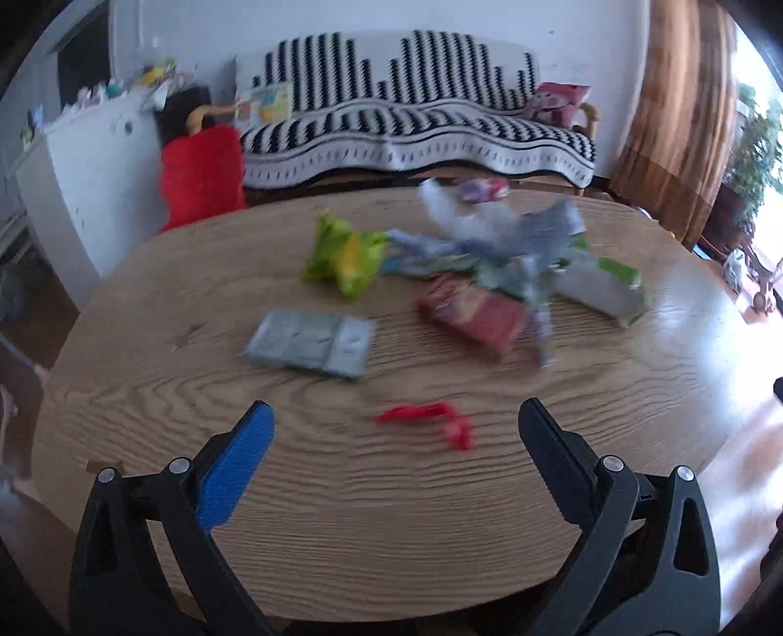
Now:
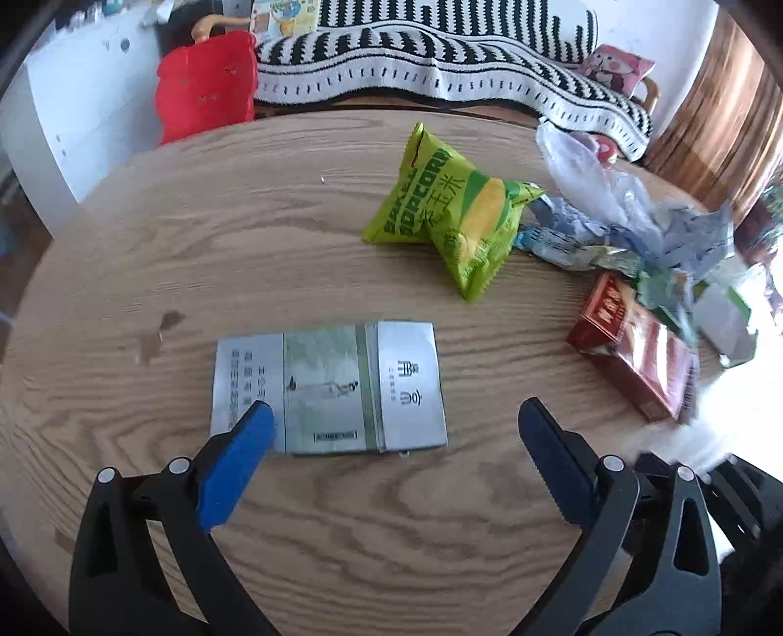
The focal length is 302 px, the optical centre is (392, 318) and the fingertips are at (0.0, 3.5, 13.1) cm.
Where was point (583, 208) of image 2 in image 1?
[451, 236]
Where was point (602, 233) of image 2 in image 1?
[455, 247]
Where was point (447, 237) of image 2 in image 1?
[333, 270]
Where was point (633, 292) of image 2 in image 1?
[471, 280]
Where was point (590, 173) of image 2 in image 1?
[451, 212]
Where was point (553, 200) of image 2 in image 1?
[412, 236]
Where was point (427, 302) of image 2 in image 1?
[334, 306]
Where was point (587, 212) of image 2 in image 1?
[451, 237]
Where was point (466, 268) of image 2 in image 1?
[348, 284]
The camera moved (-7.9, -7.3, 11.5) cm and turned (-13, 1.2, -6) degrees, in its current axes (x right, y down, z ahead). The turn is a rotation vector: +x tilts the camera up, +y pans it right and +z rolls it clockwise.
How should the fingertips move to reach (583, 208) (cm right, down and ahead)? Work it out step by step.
Same point in image 1: (451, 236)
Lens distortion: too large to triangulate
Depth ≈ 19.4 cm
Right of the camera ≈ 15.2 cm
Down from the camera ≈ -8.8 cm
From the fingertips = (right, down, depth) − fingertips = (15.2, -8.8, 19.4) − (0.0, 3.5, 13.1) = (15.2, -12.3, 6.3) cm
Between the fingers? no
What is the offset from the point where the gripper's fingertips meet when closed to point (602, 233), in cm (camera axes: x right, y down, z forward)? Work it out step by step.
Same point in image 1: (455, 247)
Lens distortion: too large to triangulate
Depth ≈ 16.5 cm
Right of the camera ≈ 14.4 cm
Down from the camera ≈ -5.9 cm
From the fingertips = (right, down, depth) − fingertips = (14.4, -5.9, 16.5) − (0.0, 3.5, 13.1) = (14.4, -9.4, 3.4) cm
Between the fingers? no
